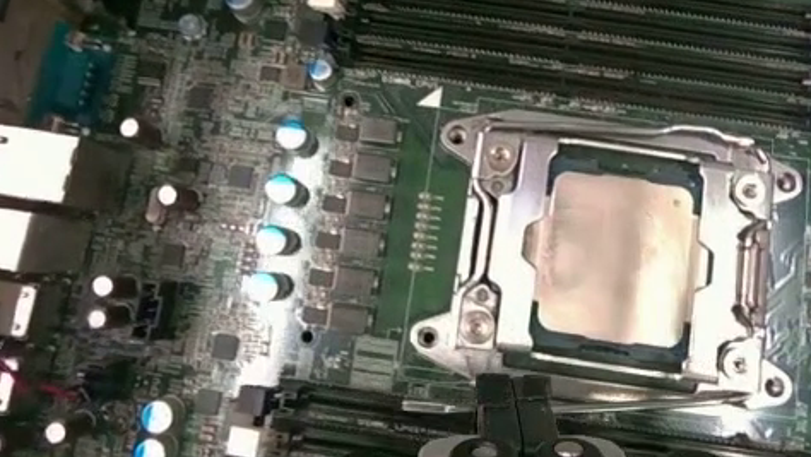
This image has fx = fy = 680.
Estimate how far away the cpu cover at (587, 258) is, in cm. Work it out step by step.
Real span ≈ 8.2 cm
Edge pixels: (461, 247), (766, 275)
Span in the image = √((766 − 461)² + (275 − 247)²) = 306 px
Depth = focal length × real span ÷ span in the image = 680 × 8.2 ÷ 306 = 18.2 cm
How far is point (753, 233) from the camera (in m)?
0.183
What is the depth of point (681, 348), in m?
0.178
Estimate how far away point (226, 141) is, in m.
0.192
